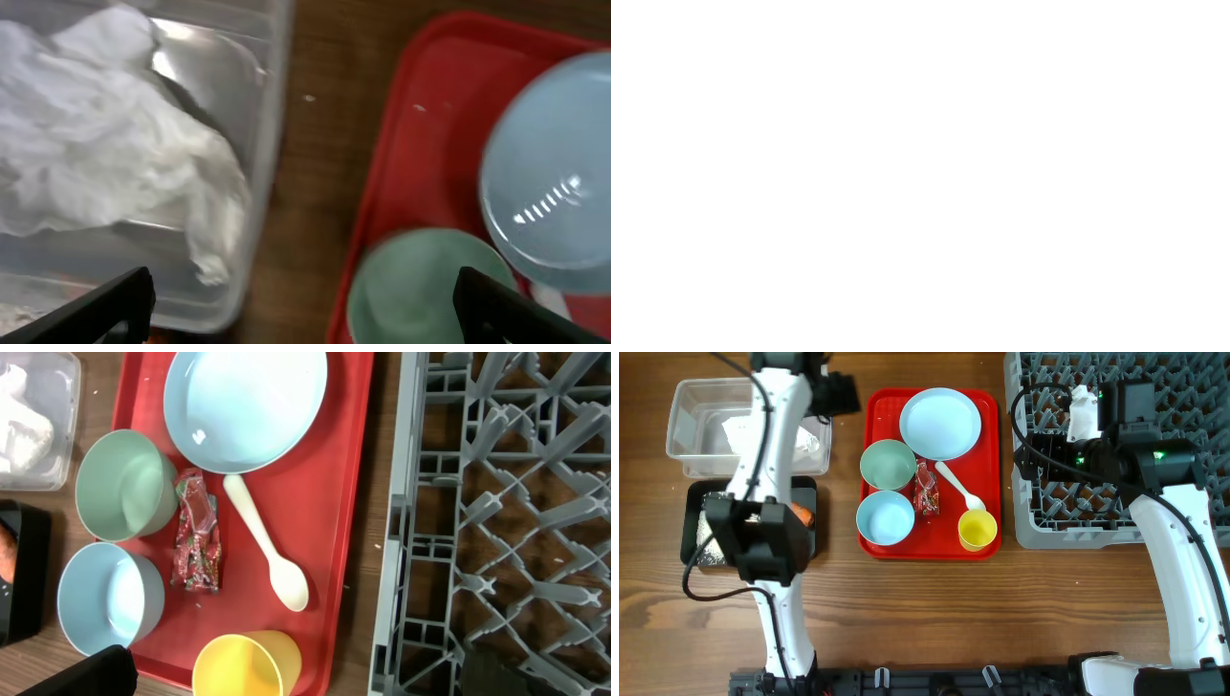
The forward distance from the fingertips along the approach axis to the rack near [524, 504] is 19.7 centimetres.
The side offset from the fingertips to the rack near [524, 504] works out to 18.5 centimetres right.
